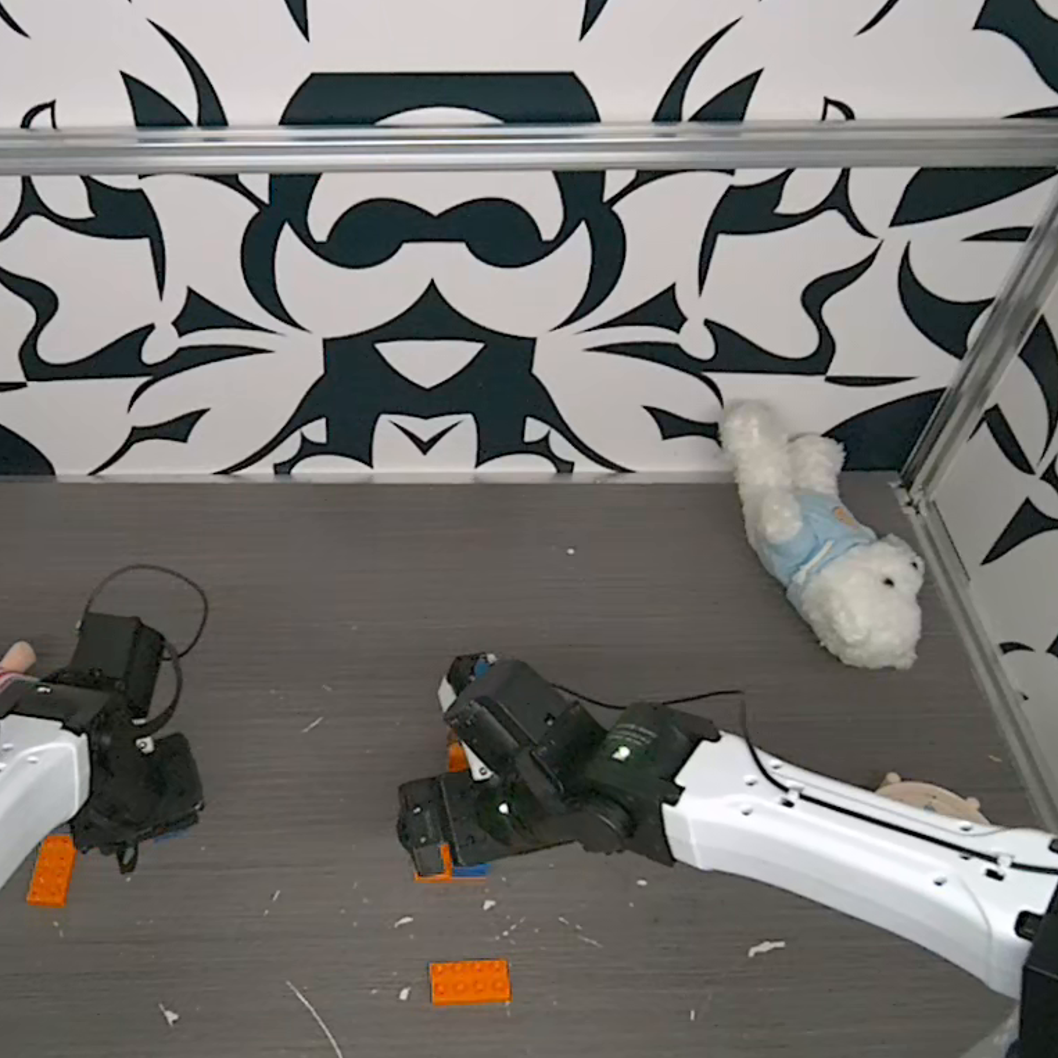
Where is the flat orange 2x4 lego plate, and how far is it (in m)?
(452, 979), 0.860 m
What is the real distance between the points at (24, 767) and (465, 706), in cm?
25.9
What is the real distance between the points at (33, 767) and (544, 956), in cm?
49.3
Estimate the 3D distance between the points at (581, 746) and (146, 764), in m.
0.318
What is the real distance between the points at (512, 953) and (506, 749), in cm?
31.5
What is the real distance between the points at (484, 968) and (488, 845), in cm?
19.3
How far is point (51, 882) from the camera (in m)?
0.919
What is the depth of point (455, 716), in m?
0.656
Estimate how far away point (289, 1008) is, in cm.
85.7
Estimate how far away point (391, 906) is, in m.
0.915
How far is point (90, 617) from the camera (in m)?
0.737
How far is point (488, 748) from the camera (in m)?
0.654
